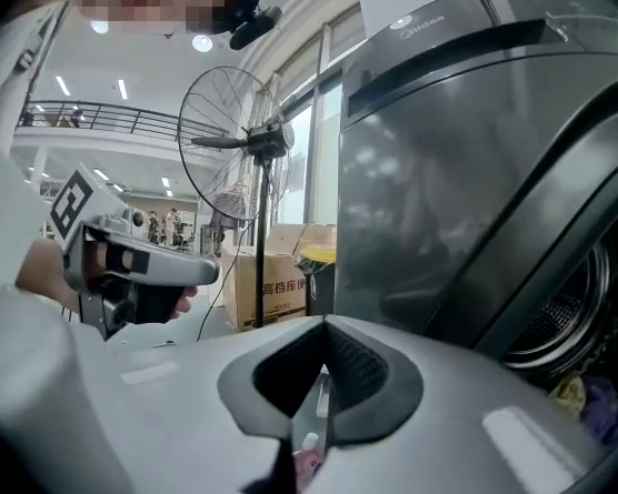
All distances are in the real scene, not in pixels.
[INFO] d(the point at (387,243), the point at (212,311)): 53.6 in
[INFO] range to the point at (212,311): 44.7 in
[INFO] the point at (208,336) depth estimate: 32.8 in
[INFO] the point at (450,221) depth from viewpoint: 3.5 in
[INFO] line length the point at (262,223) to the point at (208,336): 28.4 in
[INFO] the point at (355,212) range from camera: 5.3 in
